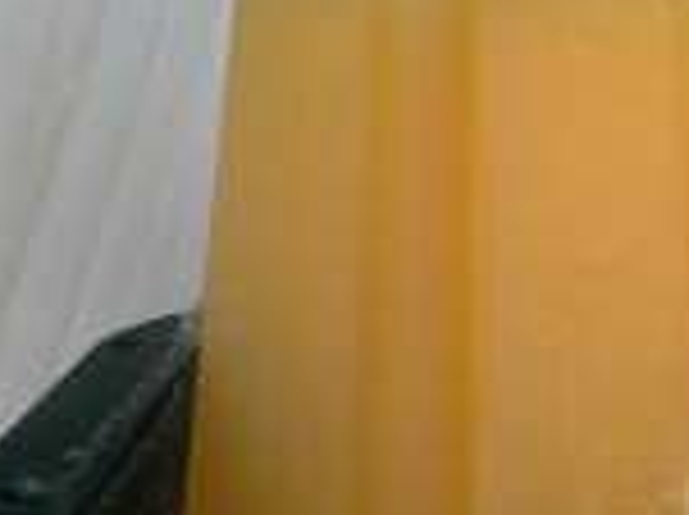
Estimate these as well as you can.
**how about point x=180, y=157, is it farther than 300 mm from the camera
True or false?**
False

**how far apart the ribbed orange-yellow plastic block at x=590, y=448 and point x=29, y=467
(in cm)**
4.2 cm

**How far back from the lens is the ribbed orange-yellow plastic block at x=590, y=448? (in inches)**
3.0 in

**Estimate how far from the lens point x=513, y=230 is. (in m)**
0.083 m

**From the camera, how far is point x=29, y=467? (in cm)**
7.1 cm

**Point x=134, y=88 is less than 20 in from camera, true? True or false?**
True

